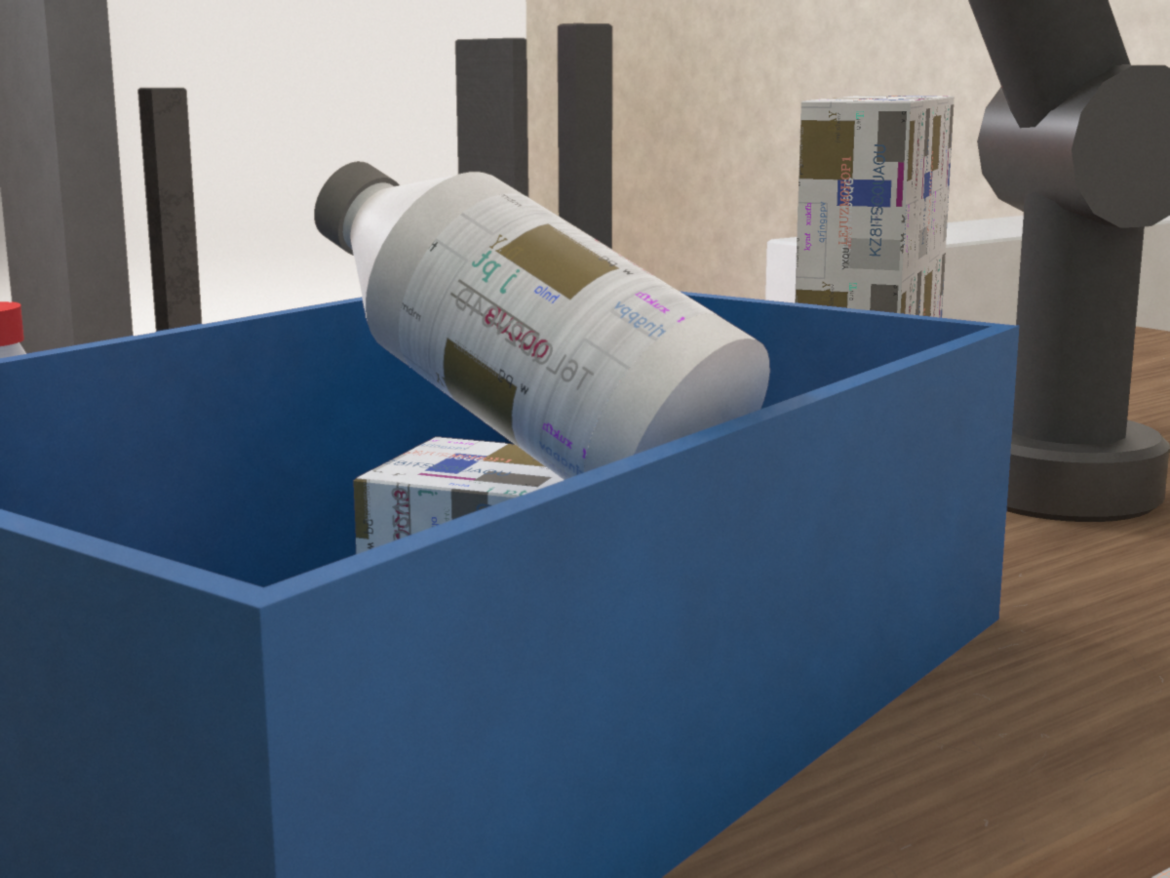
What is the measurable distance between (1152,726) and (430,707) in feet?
0.962

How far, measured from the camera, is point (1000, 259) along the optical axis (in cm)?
206.9

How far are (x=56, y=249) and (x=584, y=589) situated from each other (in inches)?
99.87

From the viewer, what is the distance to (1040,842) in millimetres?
426

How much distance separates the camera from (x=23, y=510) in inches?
20.40

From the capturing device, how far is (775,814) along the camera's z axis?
1.452 feet

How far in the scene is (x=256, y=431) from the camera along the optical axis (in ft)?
1.966

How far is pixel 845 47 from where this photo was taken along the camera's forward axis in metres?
4.373

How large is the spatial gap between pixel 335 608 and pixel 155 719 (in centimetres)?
4.7

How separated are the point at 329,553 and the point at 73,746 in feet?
1.052

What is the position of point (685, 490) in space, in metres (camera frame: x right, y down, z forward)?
(0.027, 0.013, 0.389)

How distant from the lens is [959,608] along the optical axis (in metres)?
0.561

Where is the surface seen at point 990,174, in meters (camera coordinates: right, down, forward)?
(0.206, -0.134, 0.751)

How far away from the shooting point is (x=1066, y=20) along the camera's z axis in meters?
0.676

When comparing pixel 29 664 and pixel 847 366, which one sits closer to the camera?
pixel 29 664

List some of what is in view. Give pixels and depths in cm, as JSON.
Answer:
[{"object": "bottle", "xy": [535, 319], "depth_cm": 43.6}]

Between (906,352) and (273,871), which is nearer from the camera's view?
(273,871)

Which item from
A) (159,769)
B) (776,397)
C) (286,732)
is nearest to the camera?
(286,732)
